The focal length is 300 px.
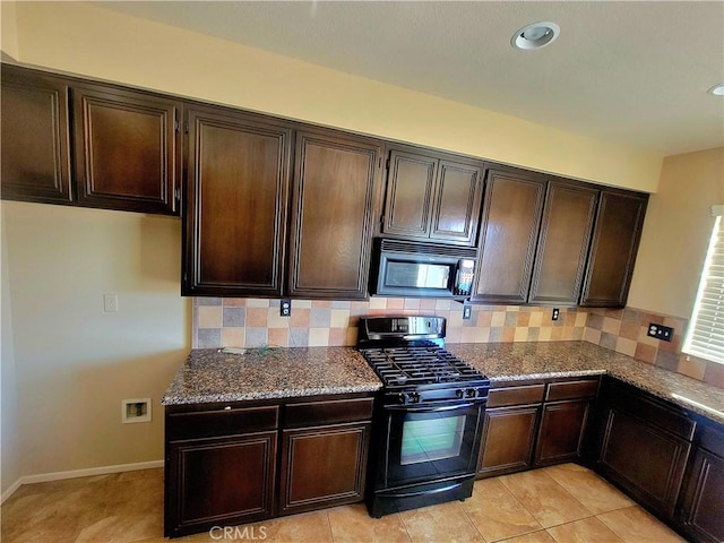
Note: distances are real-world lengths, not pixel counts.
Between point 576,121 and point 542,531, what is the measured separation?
8.85ft

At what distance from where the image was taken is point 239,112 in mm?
1646

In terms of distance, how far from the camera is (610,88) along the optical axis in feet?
5.49

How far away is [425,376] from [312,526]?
109 centimetres

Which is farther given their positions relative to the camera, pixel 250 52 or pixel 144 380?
pixel 144 380

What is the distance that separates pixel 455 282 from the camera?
2172 millimetres

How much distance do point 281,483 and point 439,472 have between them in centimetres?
99

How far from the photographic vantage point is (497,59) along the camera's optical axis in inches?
59.4

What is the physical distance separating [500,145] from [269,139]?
1.56 metres

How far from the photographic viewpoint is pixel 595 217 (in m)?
2.55

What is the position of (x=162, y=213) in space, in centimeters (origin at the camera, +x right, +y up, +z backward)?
(-106, 31, -161)

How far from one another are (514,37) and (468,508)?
8.82 ft

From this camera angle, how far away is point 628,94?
1714 mm

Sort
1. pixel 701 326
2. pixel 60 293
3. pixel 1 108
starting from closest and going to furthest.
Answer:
pixel 1 108 → pixel 60 293 → pixel 701 326

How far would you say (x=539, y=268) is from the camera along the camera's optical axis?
2.45 meters

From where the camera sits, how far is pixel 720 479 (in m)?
1.76

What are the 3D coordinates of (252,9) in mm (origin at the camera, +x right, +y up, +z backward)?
(-474, 1137, -1315)

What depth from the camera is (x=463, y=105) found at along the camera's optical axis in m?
2.00

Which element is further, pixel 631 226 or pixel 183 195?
pixel 631 226

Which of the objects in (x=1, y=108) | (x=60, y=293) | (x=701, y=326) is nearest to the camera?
(x=1, y=108)

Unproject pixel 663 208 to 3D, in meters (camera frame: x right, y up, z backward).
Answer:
(2.56, 0.53, -2.58)

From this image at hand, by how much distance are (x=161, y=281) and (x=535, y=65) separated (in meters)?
2.48
